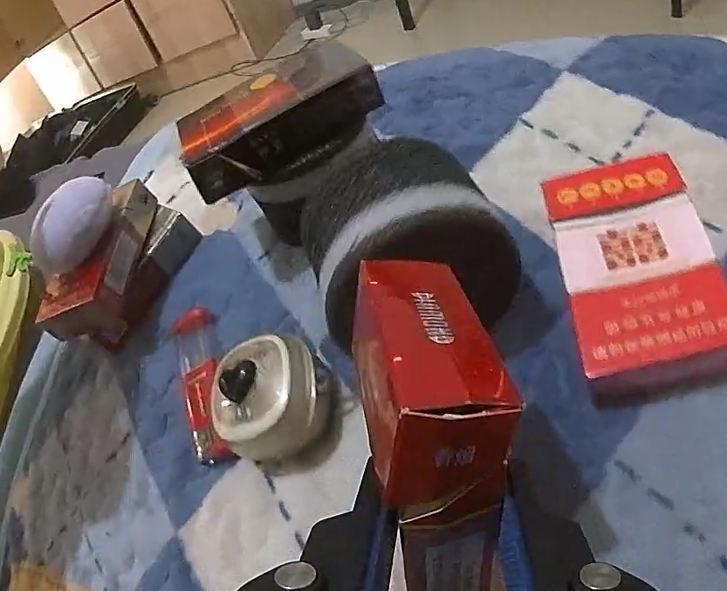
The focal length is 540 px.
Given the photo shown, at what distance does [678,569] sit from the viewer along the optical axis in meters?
0.141

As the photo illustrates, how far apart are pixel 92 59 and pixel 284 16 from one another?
86.3cm

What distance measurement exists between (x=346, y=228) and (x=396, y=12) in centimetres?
201.6

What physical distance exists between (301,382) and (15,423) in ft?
0.883

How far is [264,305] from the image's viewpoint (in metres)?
0.294

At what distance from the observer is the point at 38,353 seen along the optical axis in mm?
370

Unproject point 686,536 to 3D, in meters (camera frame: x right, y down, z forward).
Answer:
(0.108, 0.081, 0.147)

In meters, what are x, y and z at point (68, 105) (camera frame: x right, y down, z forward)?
(-1.446, -0.926, 2.230)

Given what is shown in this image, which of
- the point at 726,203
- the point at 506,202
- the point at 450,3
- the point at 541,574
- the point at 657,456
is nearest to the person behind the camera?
the point at 541,574

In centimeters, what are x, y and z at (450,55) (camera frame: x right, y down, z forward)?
(6.0, -18.2, 37.8)

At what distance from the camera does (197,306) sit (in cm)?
30.8

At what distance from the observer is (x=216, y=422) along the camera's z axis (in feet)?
0.746

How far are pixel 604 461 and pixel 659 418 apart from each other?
2.7cm

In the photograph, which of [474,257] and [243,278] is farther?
[243,278]

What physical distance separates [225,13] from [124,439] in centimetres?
192.7

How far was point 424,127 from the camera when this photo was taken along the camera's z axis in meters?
0.330

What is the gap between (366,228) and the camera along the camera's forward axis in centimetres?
18.3

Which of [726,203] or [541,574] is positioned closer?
[541,574]

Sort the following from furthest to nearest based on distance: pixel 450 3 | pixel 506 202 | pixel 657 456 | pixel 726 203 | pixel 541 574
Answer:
pixel 450 3 → pixel 506 202 → pixel 726 203 → pixel 657 456 → pixel 541 574

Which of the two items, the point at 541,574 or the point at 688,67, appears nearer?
the point at 541,574

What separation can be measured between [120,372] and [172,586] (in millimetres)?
144

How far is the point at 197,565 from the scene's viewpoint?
22.1 cm

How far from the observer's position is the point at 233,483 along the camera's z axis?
0.239 meters
